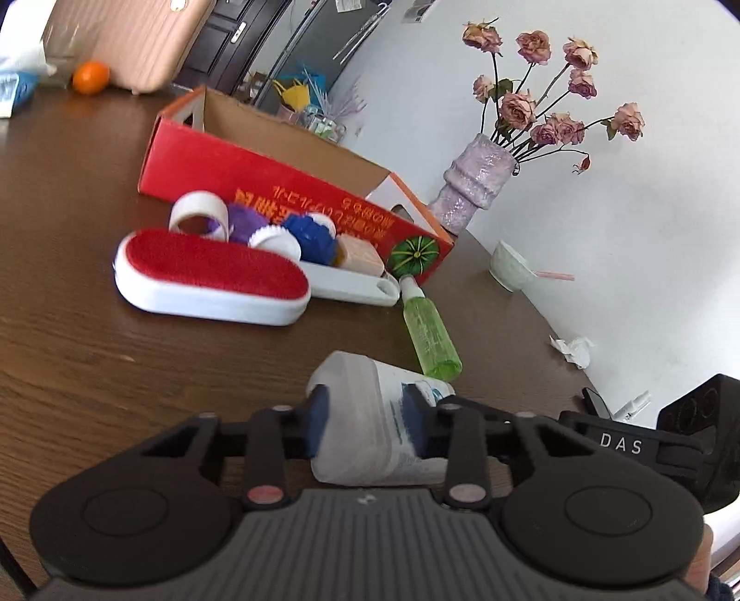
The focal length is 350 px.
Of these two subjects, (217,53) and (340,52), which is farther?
(217,53)

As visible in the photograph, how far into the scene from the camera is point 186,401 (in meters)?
0.15

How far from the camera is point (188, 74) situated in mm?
3228

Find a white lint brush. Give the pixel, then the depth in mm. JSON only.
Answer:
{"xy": [208, 273], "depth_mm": 180}

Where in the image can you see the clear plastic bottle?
(365, 416)

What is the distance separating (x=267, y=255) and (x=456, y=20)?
1.94m

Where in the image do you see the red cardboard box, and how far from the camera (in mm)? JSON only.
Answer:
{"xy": [277, 184], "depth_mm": 274}

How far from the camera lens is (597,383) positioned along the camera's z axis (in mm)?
590

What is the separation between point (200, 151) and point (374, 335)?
0.21 metres

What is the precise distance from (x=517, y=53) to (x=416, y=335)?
129.4 cm

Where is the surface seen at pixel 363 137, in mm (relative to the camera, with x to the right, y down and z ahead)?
(-25, -970, 1794)

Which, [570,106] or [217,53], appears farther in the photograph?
[217,53]

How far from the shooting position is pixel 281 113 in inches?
95.26

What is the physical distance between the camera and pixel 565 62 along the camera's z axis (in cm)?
75.6

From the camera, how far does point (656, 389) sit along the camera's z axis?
0.48m

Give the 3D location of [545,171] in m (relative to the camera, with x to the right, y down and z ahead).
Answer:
(0.482, -0.373, 0.799)

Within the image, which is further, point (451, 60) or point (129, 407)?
point (451, 60)

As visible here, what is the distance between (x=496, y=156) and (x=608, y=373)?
0.52 metres

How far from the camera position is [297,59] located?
234.2 cm

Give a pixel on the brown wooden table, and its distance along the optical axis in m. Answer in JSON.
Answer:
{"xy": [93, 361], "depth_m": 0.126}

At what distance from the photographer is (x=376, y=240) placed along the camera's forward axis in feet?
1.12
